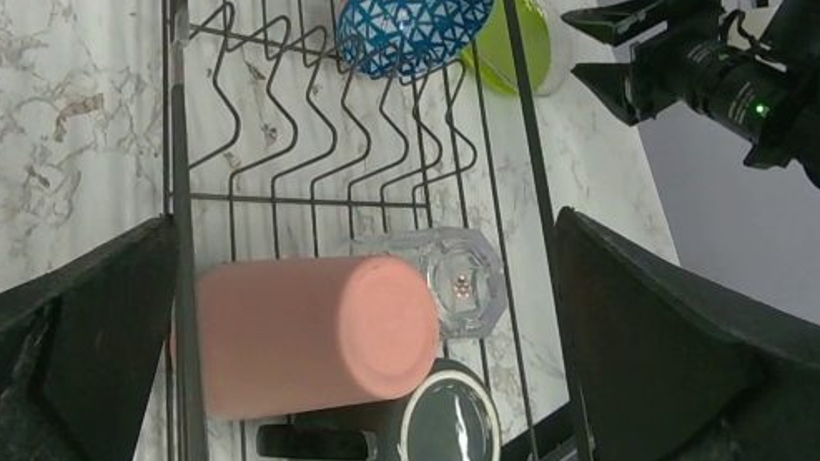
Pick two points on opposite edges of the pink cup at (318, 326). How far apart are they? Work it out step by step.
Physical size: about 6.6 cm
Endpoints: (313, 257), (325, 408)
Apparent size = sqrt((325 - 313)^2 + (408 - 257)^2) = 151 px
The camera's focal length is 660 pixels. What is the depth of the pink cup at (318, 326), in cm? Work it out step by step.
Depth = focal length * physical size / apparent size = 660 * 6.6 / 151 = 28.8 cm
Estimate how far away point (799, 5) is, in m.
0.454
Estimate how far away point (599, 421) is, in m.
0.120
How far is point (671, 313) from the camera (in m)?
0.091
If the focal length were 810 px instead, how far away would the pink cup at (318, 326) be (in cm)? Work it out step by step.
Depth = focal length * physical size / apparent size = 810 * 6.6 / 151 = 35.4 cm
